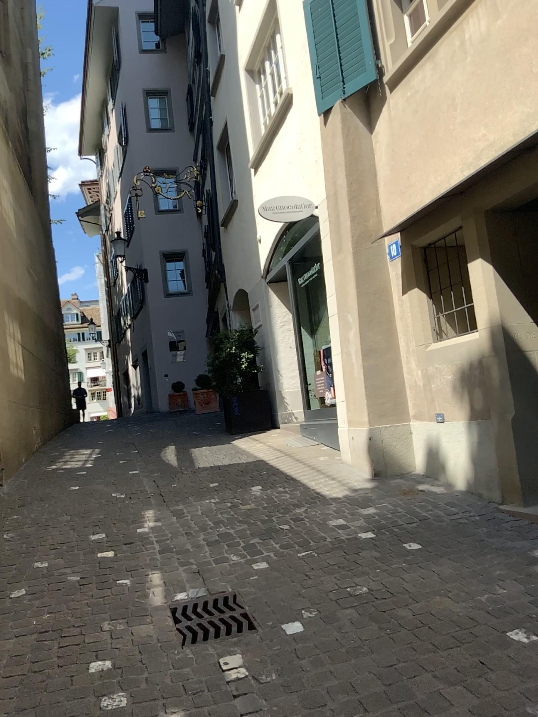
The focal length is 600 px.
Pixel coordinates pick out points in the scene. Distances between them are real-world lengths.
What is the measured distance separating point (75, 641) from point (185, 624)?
513mm

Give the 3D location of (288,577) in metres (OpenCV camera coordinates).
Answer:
(0.11, 1.25, 3.39)

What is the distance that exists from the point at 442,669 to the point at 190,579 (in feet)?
5.28

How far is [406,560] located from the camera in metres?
3.44

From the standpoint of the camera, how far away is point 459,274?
4785 millimetres

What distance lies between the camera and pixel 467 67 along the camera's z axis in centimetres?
437

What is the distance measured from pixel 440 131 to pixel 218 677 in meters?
4.12

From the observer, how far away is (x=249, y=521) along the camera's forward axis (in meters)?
4.45

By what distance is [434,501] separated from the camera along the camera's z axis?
4504mm

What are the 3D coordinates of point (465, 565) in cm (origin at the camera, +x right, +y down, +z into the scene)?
(107, 115, 328)

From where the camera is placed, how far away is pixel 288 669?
248 cm

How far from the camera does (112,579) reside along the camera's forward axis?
3539mm

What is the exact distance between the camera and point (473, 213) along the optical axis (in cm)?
448

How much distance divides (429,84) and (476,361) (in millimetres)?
2322

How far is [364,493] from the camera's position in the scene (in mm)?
4969

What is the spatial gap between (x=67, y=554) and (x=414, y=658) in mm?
2502

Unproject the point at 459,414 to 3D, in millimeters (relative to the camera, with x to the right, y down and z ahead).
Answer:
(1502, 461, 4734)
